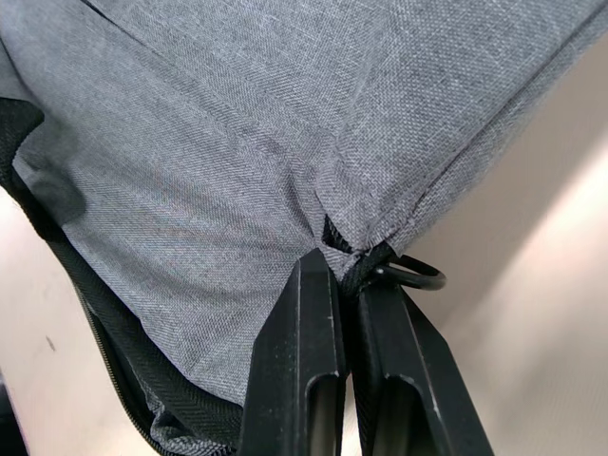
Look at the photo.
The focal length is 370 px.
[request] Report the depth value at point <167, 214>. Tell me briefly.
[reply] 12.1 centimetres, roughly.
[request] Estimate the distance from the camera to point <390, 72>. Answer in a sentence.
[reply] That's 7.0 centimetres.
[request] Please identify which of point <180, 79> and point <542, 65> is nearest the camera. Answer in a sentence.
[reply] That would be point <542, 65>.
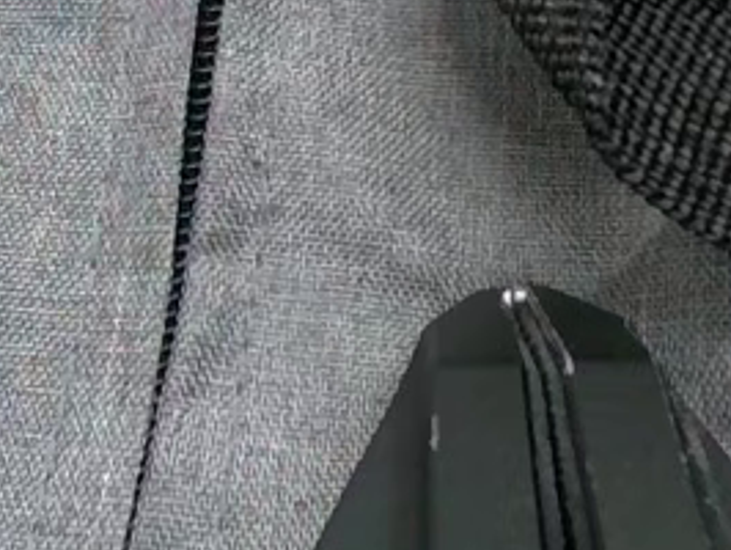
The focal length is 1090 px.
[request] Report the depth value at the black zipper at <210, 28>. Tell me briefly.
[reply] 11.0 centimetres, roughly.
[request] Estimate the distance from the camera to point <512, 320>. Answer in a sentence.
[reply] That's 8.1 centimetres.
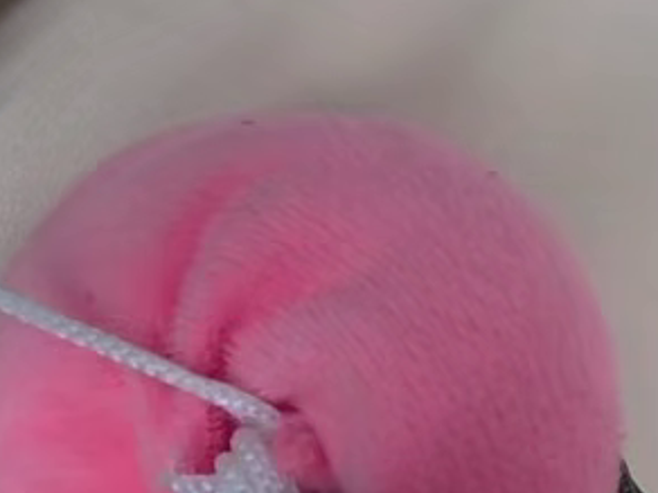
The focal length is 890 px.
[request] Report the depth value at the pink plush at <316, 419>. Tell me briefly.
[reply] 6.7 centimetres, roughly.
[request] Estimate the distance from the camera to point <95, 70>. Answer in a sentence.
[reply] That's 10.7 centimetres.
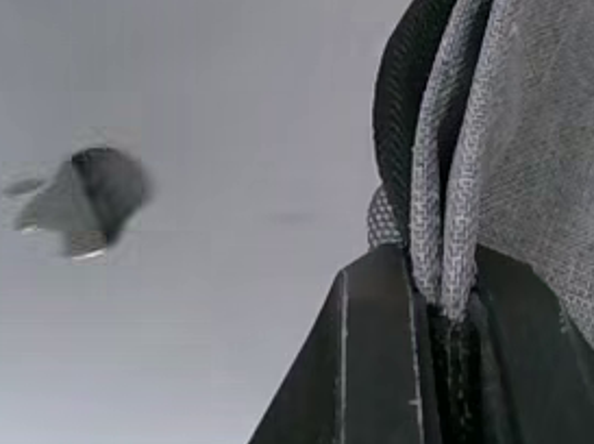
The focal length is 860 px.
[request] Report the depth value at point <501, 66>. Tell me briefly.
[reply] 9.0 centimetres, roughly.
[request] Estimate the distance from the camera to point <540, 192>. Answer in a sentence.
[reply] That's 10.9 centimetres.
